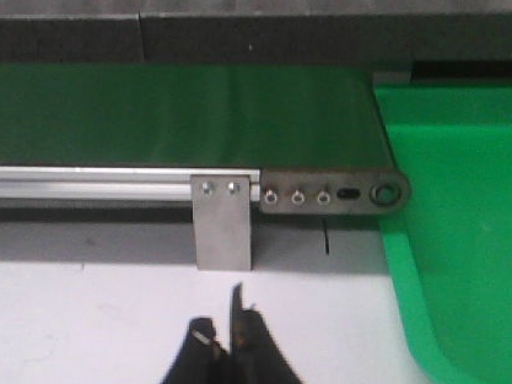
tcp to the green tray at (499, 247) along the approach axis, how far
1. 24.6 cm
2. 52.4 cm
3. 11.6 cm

1. 24.6 cm

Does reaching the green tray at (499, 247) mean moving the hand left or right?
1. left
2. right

2. right

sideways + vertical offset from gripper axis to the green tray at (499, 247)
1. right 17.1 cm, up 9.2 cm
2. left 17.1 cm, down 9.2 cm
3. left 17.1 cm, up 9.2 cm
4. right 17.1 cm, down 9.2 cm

4. right 17.1 cm, down 9.2 cm

